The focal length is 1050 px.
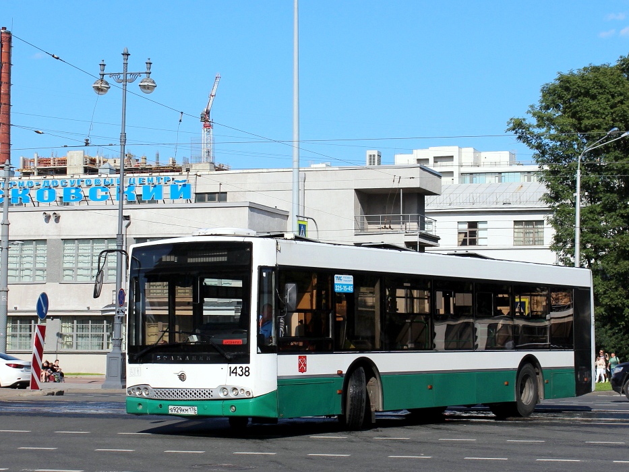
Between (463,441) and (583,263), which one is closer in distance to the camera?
(463,441)

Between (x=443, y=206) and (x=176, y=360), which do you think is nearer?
(x=176, y=360)

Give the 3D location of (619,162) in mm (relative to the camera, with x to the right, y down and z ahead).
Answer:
(14481, -3509, 49555)

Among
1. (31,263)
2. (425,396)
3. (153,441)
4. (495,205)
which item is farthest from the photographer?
(495,205)

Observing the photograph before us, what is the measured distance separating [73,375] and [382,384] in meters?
31.6

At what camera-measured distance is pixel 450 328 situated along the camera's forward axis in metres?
17.3

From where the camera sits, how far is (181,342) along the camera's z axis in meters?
14.6

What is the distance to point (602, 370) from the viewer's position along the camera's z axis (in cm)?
4271

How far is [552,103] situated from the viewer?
52.1 metres

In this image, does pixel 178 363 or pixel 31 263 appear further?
pixel 31 263

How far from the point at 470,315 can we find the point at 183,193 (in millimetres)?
33050

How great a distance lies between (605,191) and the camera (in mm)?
50037

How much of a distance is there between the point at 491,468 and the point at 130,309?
6205 millimetres

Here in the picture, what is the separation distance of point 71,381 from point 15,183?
63.3 ft

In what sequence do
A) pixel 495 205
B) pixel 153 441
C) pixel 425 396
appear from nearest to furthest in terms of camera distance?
pixel 153 441 → pixel 425 396 → pixel 495 205

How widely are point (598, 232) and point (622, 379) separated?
23.5 metres

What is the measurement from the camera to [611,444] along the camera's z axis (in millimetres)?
13710

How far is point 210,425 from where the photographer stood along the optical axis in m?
17.0

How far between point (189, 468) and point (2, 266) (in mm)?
24625

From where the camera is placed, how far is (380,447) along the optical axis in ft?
43.7

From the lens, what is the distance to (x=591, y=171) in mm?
50737

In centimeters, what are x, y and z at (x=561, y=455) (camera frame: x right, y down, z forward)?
(295, 262, 1247)

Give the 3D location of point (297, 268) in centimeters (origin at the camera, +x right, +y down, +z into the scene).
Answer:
(-24, 46, 1476)
